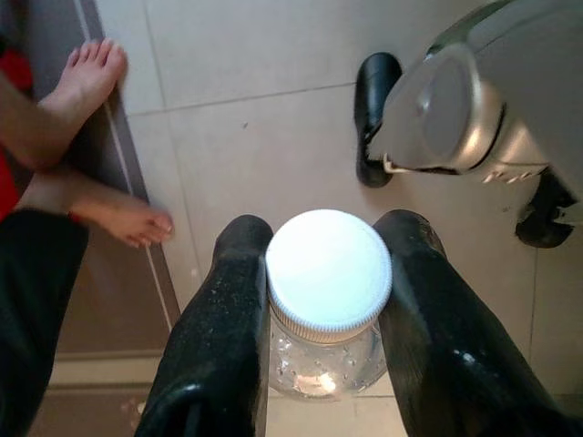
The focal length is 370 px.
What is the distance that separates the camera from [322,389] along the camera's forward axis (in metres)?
0.107

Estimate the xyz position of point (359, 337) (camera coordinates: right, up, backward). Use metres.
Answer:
(0.014, -0.026, -0.080)

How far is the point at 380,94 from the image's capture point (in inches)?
21.00

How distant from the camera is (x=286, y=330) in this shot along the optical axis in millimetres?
79

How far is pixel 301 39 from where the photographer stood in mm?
559

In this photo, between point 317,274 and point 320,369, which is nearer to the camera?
point 317,274

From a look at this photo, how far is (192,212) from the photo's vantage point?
0.678 meters

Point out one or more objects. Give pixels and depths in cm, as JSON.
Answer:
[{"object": "tiled floor", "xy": [265, 127], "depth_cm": 61.1}, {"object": "white screw cap", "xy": [328, 271], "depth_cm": 7.6}]

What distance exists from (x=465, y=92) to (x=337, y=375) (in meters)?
0.177

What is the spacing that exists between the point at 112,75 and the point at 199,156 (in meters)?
0.190

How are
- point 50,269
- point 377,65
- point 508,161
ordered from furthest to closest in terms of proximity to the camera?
point 377,65, point 50,269, point 508,161

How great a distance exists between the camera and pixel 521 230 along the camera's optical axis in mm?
597

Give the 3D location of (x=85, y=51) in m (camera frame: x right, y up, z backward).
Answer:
(-0.343, 0.274, -0.599)

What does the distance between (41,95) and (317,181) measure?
1.650 feet

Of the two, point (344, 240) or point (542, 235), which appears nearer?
point (344, 240)

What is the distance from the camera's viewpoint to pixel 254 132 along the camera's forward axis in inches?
24.29

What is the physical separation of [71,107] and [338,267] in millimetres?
639

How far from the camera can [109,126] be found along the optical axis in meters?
0.643
